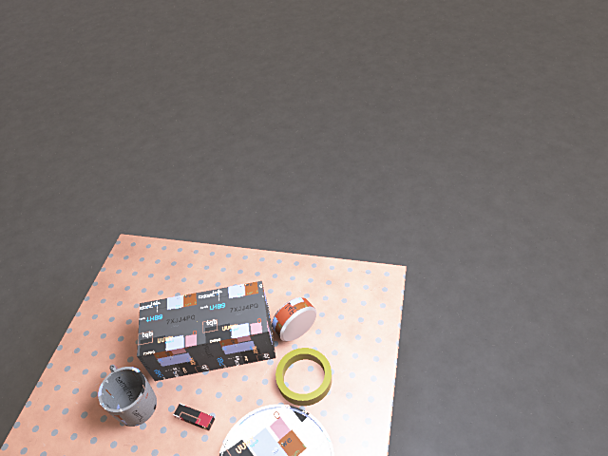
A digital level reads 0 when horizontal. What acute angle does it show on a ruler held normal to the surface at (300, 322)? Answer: 0°.
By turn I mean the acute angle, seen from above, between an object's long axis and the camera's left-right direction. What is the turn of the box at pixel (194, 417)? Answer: 22°.
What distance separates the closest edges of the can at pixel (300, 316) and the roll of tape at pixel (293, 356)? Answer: 2.3 cm.
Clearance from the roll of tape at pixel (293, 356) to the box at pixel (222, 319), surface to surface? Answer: 1.9 cm.
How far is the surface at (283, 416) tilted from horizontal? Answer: 22°.
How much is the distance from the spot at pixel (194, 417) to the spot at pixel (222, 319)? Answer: 17.3 cm.
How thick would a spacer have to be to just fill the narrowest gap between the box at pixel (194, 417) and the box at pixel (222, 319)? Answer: 5.7 cm.
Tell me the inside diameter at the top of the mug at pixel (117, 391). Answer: 7.1 cm.
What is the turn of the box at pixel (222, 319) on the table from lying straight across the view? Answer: 9°.
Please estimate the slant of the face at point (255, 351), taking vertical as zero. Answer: 0°.
